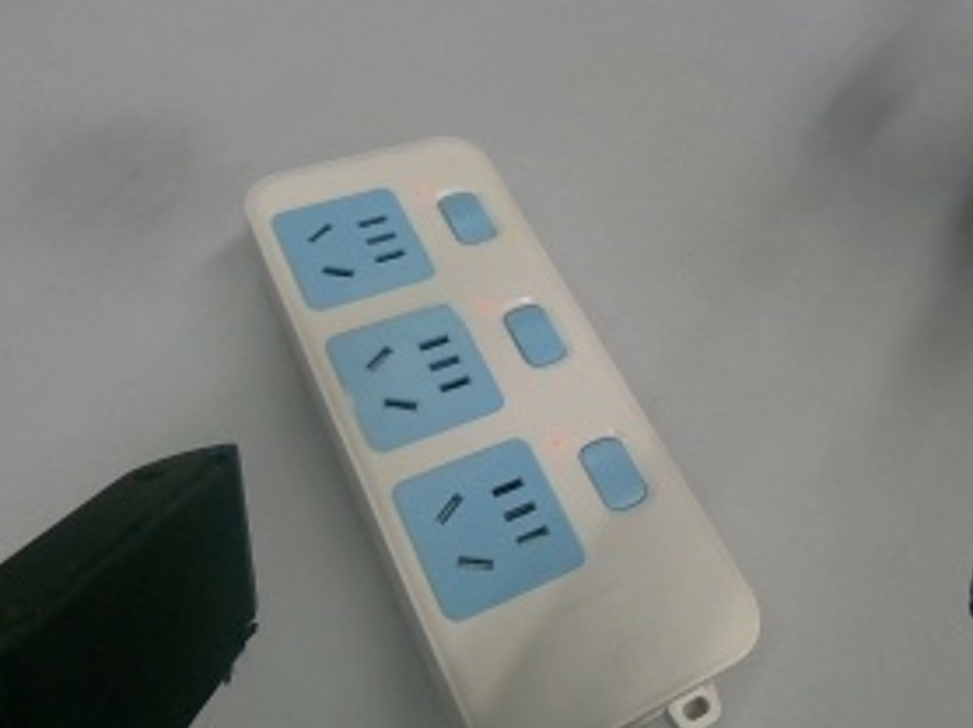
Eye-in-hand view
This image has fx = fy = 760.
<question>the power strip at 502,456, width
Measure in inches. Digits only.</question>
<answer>2.8</answer>
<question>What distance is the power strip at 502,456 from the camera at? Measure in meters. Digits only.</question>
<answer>0.177</answer>
